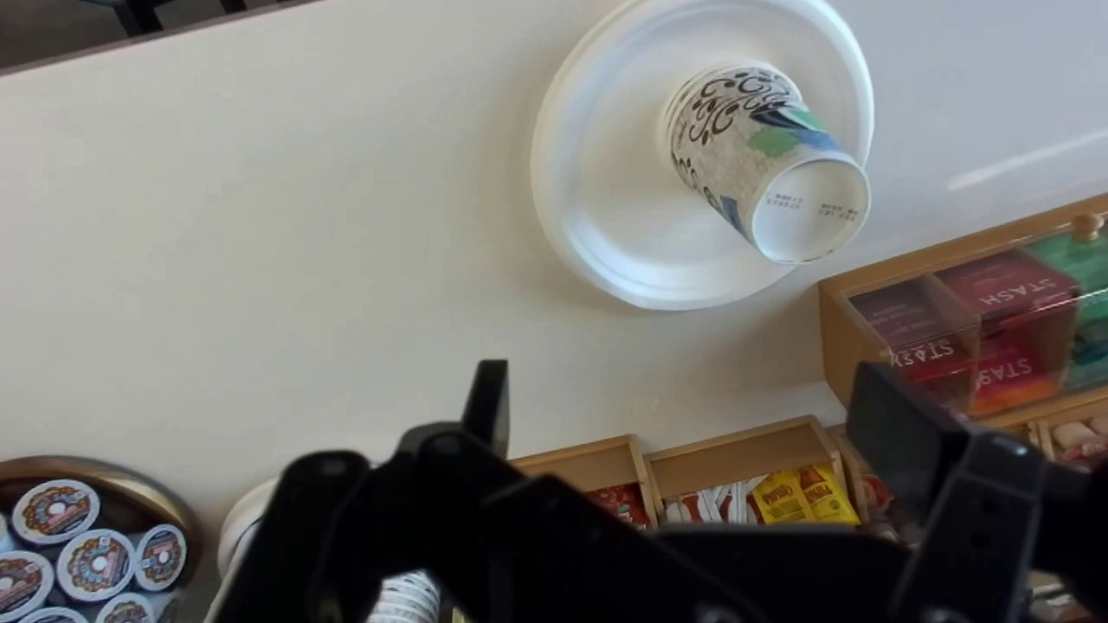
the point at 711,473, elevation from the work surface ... 4 centimetres
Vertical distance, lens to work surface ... 40 centimetres
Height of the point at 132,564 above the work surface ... 8 centimetres
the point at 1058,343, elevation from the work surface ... 10 centimetres
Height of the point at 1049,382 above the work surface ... 10 centimetres
